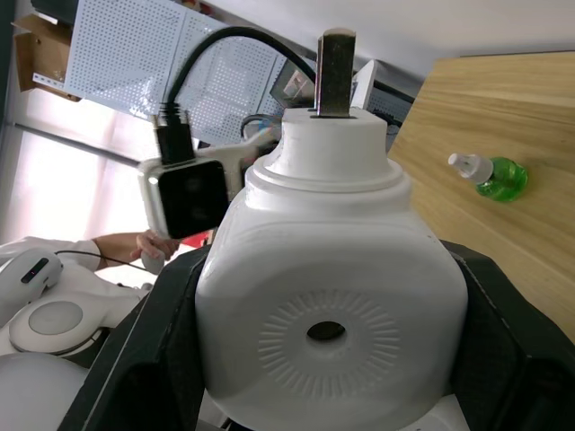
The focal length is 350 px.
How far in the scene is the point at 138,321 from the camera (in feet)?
0.206

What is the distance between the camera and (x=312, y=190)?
0.225 ft

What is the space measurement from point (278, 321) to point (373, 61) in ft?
3.245

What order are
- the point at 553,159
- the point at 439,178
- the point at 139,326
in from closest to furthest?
the point at 139,326 → the point at 553,159 → the point at 439,178

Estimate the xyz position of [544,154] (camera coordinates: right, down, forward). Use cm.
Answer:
(25.6, -6.2, 34.9)

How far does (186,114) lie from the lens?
0.199 m

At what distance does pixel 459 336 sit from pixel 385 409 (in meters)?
0.023

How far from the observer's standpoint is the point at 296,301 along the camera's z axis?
0.068 meters

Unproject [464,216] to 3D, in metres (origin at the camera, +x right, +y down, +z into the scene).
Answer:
(0.212, 0.000, 0.423)

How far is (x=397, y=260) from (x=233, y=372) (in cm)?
4.1

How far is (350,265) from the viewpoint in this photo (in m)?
0.065

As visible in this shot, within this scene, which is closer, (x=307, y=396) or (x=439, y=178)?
(x=307, y=396)

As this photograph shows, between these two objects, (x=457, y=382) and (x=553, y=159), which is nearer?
(x=457, y=382)

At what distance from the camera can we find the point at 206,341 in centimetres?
7.1

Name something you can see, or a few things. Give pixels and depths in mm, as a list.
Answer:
- heater (328, 296): 68 mm

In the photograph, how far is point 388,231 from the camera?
66mm

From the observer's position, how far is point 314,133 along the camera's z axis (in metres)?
0.067
